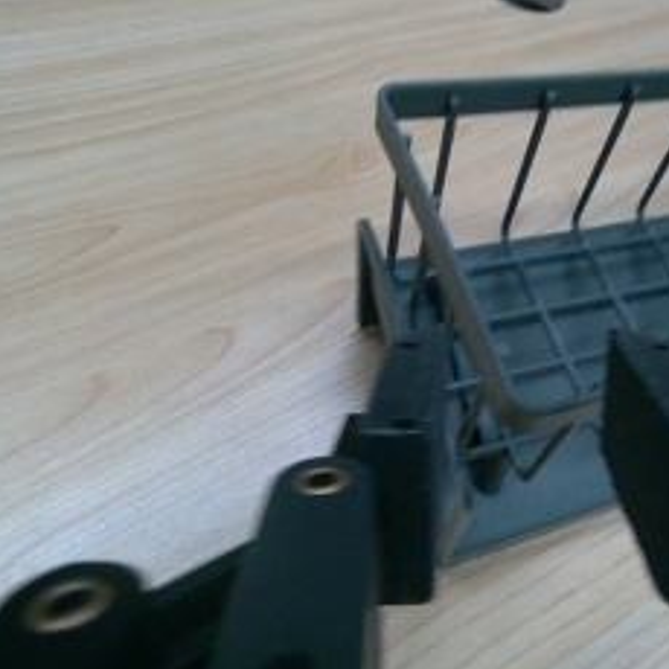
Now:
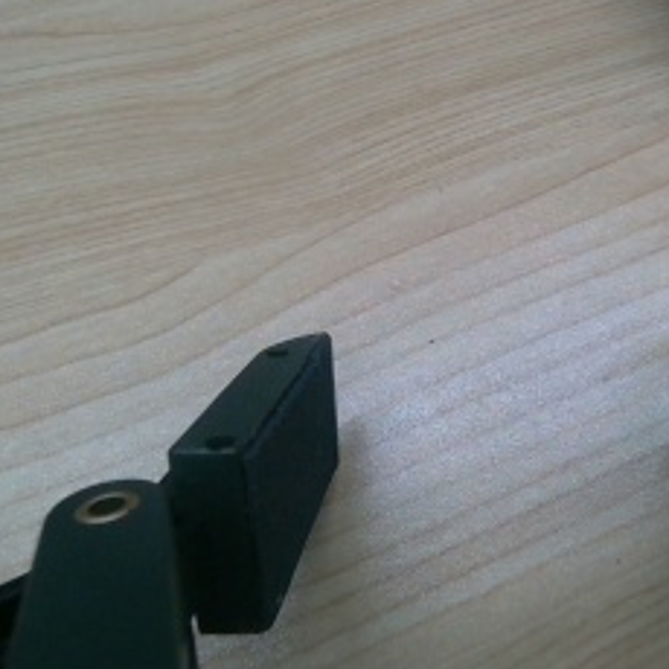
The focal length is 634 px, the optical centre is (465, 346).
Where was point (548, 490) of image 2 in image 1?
out of view
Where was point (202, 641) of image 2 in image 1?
on the gripper
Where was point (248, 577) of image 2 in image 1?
on the gripper
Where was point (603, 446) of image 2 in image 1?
out of view
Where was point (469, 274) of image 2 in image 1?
out of view
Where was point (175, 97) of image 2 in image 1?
out of view
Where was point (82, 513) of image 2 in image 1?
on the gripper
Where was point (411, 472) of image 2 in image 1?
out of view
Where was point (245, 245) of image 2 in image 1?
out of view
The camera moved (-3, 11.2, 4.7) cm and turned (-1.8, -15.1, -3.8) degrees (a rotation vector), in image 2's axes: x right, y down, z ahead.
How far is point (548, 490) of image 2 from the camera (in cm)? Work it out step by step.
In image 1: out of view, so can't triangulate
Depth by eye ≈ 10.9 cm
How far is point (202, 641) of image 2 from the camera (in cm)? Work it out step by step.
In image 1: it moves with the camera, so can't triangulate
Depth by eye ≈ 9.6 cm
